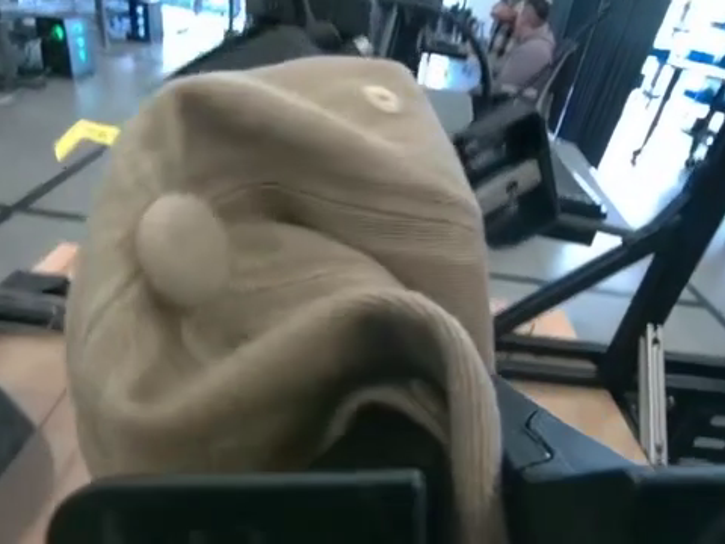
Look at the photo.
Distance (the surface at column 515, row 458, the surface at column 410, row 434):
0.6 in
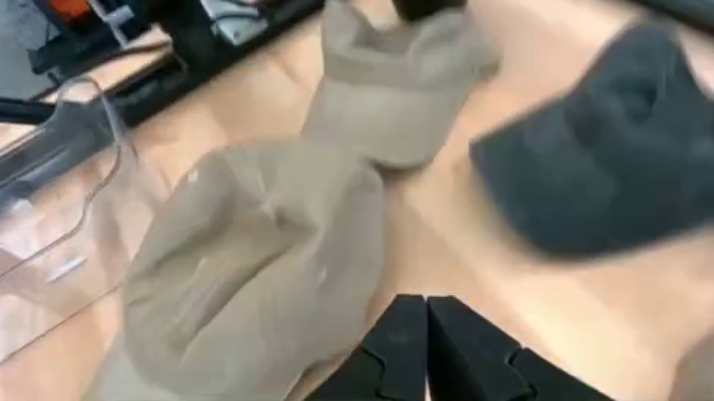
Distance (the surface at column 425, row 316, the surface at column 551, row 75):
16.3 in
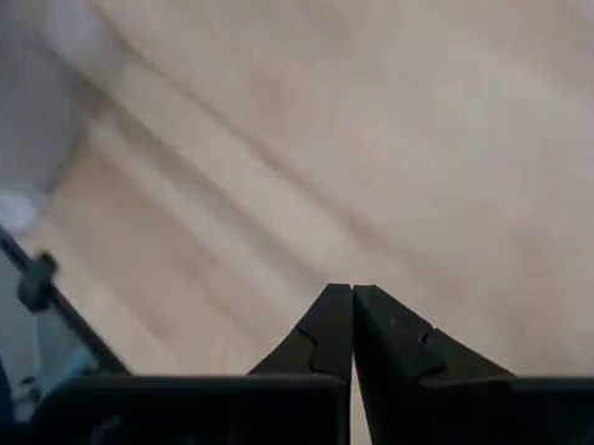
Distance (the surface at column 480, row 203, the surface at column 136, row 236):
11.0 in
